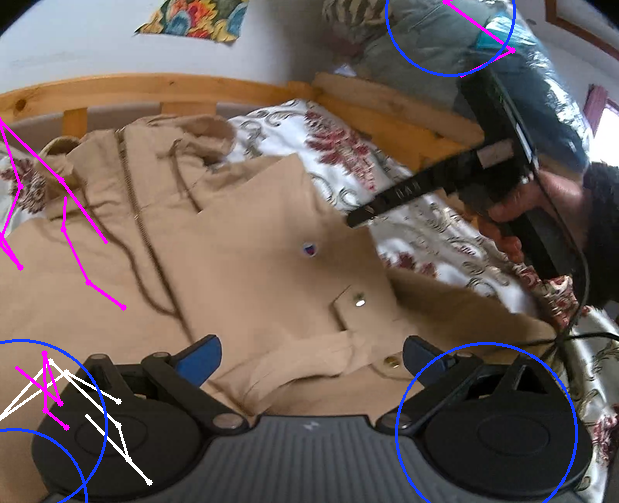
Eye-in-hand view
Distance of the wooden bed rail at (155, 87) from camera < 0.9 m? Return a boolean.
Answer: true
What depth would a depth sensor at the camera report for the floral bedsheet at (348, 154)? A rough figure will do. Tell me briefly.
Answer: I'd estimate 0.49 m.
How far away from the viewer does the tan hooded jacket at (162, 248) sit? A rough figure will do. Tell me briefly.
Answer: About 0.27 m.
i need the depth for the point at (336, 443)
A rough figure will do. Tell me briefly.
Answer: Close to 0.05 m.
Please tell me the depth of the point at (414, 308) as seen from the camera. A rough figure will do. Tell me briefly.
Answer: 0.31 m or so.
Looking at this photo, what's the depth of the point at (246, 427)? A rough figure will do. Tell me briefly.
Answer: Looks like 0.06 m.
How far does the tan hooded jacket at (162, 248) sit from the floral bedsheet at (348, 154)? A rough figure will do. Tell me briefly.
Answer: I get 0.36 m.
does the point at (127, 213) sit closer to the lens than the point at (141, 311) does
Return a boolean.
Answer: false
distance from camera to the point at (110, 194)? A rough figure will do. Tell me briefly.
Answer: Close to 0.25 m.
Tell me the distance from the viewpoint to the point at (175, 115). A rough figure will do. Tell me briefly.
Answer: Approximately 0.43 m.
